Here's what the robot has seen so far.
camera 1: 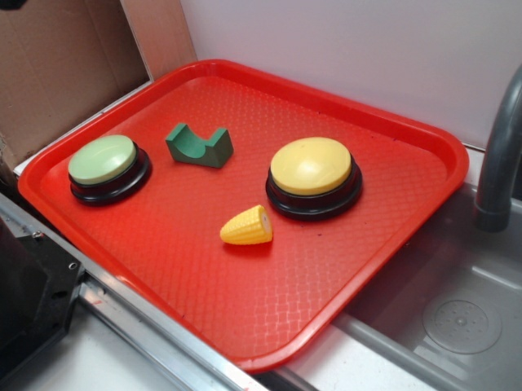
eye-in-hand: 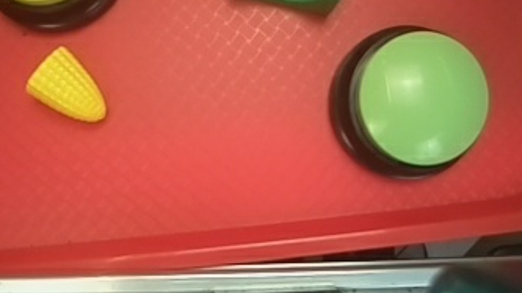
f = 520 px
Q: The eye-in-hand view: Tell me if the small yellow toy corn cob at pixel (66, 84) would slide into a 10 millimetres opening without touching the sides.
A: No
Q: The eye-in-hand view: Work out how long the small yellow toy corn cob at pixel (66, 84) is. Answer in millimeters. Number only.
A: 42
